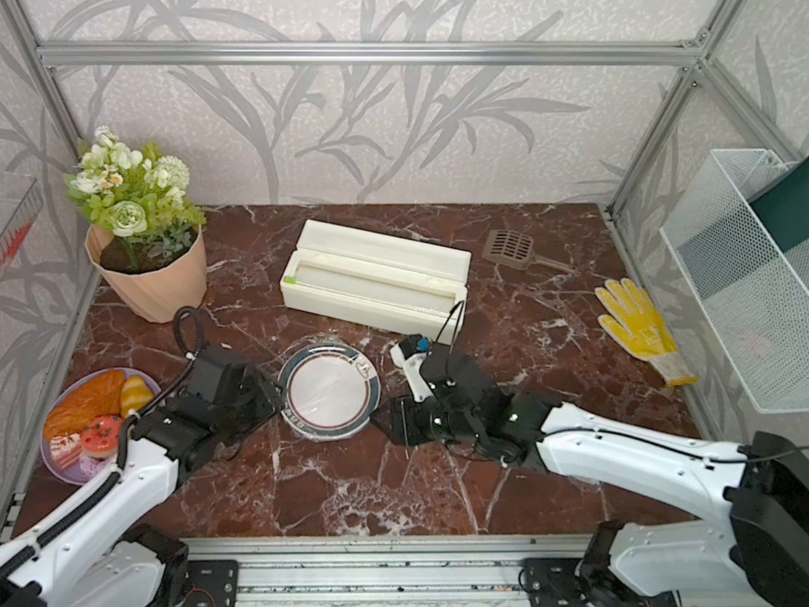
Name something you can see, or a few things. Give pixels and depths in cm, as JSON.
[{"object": "yellow rubber glove", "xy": [633, 327], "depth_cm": 101.7}, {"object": "brown slotted spatula", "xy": [511, 247], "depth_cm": 112.7}, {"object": "artificial flowers in beige pot", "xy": [144, 237], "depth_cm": 92.8}]
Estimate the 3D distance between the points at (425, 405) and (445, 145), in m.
0.631
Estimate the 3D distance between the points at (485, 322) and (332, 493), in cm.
43.5
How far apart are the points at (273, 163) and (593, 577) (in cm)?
92.1
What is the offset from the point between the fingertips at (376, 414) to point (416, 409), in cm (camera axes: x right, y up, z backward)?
5.0, 3.3, 8.5
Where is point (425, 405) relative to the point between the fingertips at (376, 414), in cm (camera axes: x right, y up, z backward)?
6.0, 4.1, 9.3
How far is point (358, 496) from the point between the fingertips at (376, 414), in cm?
13.6
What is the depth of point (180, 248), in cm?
97.4
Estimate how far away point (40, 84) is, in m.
0.984
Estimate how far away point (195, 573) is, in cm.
76.3
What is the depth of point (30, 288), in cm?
98.6
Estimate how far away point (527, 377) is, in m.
0.967
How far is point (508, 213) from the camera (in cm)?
123.0
